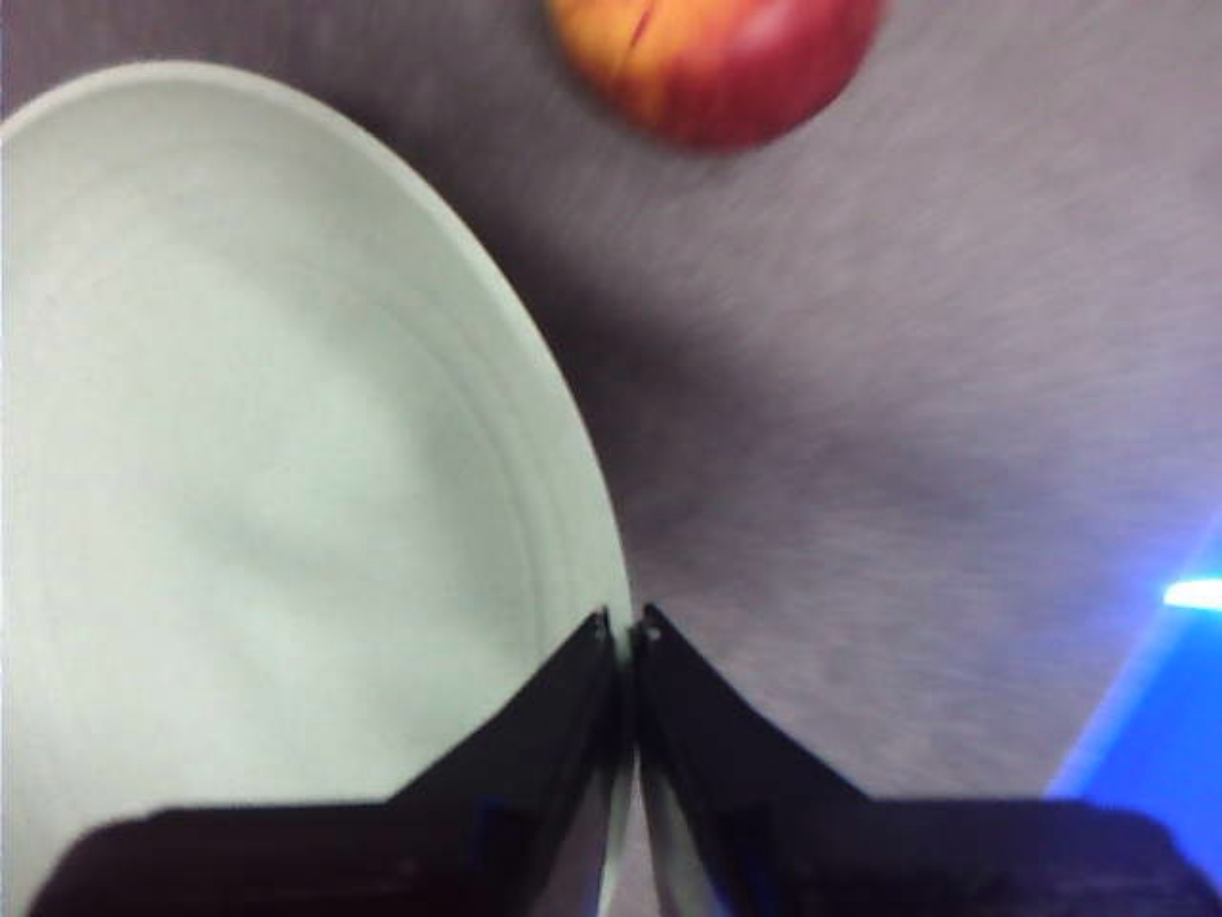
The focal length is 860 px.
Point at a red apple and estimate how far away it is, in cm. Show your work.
Pixel: (715, 60)
Endpoints: (581, 76), (852, 76)
Apparent size = 852 − 581 = 271 px
Actual size ≈ 5.6 cm
Depth = focal length × actual size / apparent size = 860 × 5.6 / 271 = 17.8 cm
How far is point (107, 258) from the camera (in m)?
0.180
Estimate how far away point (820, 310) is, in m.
0.206
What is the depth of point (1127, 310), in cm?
19.4
